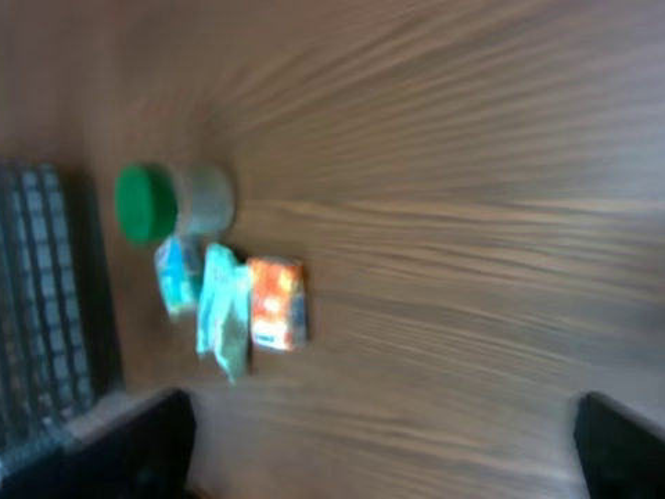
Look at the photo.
Can you tell me the distance from the gripper's fingers to the jar? Tell me briefly.
=> Straight-line range from the fingertips to the jar: 13.3 inches.
